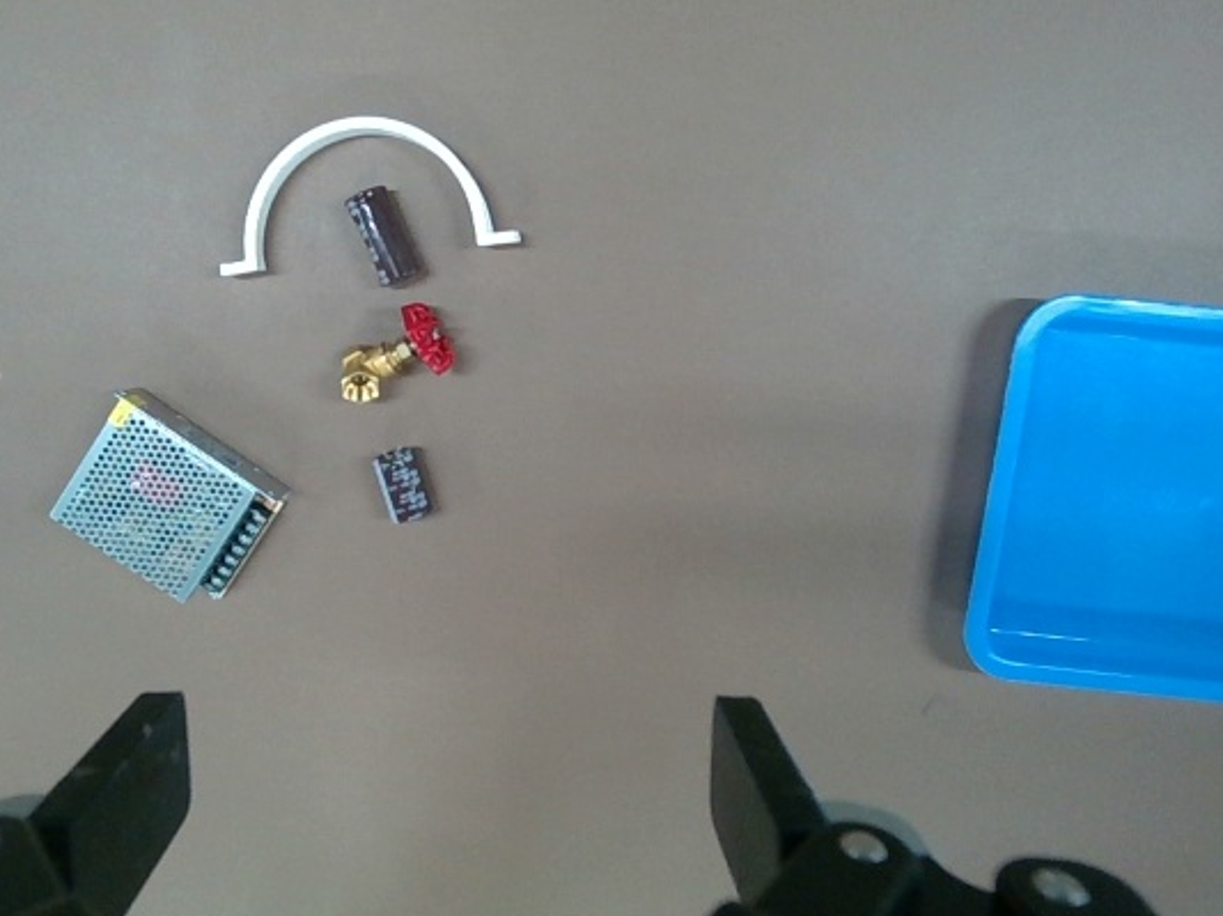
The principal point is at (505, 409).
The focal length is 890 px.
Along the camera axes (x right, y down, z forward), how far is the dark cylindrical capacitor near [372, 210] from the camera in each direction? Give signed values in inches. (-3.4, -5.1, 22.7)
